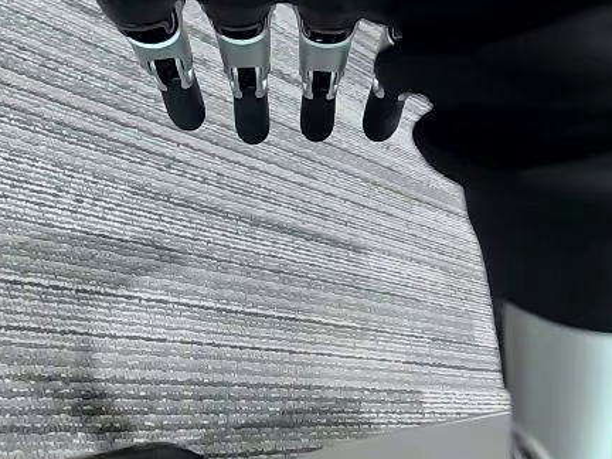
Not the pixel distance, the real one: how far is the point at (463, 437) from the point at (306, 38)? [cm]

About 15.6 cm

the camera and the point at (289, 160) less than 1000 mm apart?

Yes

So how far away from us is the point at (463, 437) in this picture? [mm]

About 172 mm

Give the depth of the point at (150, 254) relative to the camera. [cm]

About 35.1 cm

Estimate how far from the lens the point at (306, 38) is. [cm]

About 15.3 cm

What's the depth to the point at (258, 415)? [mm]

About 362 mm

